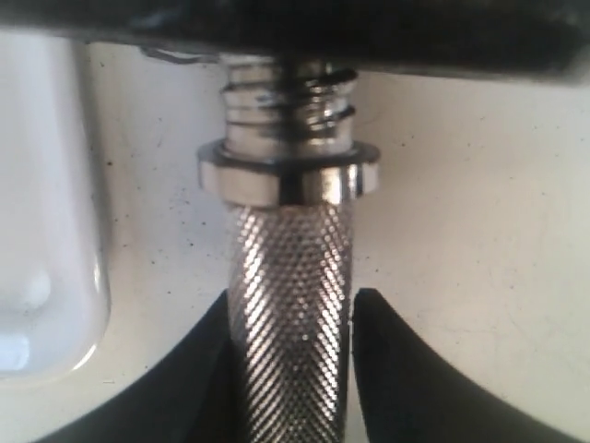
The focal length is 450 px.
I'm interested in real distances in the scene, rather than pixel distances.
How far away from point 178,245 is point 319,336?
71mm

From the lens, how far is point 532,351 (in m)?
0.149

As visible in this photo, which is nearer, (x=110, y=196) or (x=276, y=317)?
(x=276, y=317)

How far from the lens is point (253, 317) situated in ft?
0.273

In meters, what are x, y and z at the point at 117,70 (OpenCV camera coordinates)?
(-0.048, -0.036, 0.125)

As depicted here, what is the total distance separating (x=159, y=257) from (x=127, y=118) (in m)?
0.043

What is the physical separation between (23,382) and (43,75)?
10.6cm

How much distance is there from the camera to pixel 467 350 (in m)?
0.150

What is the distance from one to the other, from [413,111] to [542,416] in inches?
4.53

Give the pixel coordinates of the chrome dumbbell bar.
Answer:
[290,244]

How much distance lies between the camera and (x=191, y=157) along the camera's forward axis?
0.432ft

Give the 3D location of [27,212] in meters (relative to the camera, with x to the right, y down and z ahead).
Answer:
(-0.079, 0.003, 0.136)

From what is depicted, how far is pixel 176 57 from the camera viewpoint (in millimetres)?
123

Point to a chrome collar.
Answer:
[288,176]

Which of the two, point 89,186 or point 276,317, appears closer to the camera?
point 276,317

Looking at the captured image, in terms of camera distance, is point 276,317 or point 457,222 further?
point 457,222

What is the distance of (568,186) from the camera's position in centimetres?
13.3

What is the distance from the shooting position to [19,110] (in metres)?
0.126

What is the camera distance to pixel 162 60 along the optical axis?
0.124 meters
